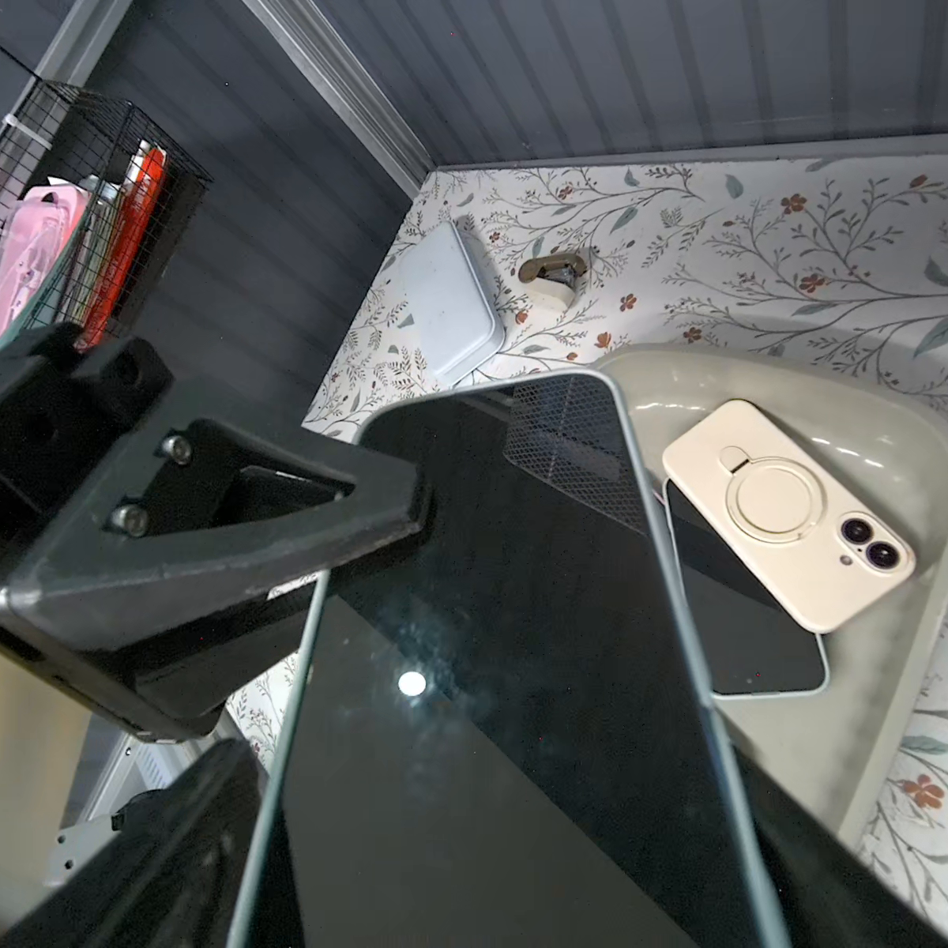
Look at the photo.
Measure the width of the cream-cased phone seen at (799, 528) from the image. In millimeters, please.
76mm.
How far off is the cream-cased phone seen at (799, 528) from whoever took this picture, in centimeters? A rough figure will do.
34cm.
